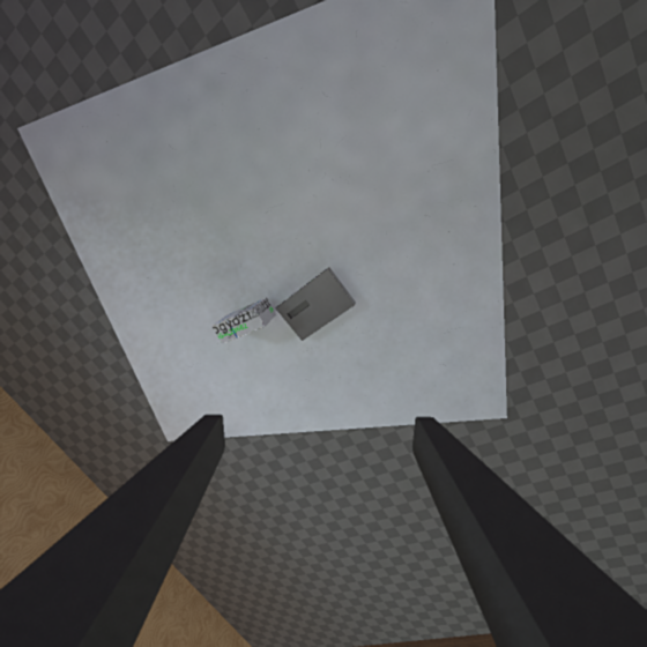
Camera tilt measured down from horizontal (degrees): 67 deg
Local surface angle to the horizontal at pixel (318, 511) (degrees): 0 deg
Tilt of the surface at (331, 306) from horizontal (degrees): 0 deg
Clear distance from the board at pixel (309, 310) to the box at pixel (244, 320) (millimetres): 7 millimetres
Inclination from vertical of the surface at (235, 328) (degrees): 90 deg
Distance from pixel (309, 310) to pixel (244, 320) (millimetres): 72 millimetres
